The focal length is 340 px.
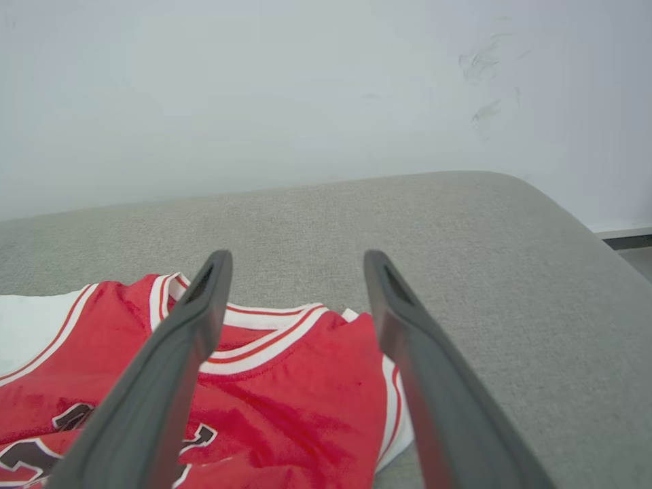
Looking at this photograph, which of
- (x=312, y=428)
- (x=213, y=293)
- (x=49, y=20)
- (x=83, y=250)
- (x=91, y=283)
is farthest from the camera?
(x=49, y=20)

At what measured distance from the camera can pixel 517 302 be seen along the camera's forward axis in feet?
0.930

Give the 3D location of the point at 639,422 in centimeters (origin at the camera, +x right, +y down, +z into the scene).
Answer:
(18.9, 10.8, 20.7)

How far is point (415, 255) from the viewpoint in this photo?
1.080 ft

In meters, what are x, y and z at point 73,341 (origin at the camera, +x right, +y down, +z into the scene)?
(-0.203, 0.078, 0.244)

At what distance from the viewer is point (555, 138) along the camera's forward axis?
64.1cm

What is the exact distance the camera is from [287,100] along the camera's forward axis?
0.547 meters

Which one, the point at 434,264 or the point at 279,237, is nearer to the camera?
the point at 434,264

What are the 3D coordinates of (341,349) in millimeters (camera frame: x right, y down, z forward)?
(10, 70, 223)

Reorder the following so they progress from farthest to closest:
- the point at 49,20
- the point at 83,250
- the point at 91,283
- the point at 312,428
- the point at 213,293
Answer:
the point at 49,20 → the point at 83,250 → the point at 91,283 → the point at 312,428 → the point at 213,293

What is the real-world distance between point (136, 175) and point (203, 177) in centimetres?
12.7

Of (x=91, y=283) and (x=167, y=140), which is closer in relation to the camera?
(x=91, y=283)

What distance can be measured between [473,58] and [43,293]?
0.669m

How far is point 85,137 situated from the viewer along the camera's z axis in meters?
0.539

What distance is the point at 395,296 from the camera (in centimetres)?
8.9

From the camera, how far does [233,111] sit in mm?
546

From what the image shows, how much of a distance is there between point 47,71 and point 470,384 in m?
0.696

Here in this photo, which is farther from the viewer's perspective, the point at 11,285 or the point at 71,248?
the point at 71,248

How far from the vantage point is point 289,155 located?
0.602 metres

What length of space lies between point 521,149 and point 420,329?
68.9cm

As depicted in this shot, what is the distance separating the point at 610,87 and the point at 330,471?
0.755 metres

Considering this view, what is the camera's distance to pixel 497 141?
2.070 feet

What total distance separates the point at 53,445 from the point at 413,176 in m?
0.466
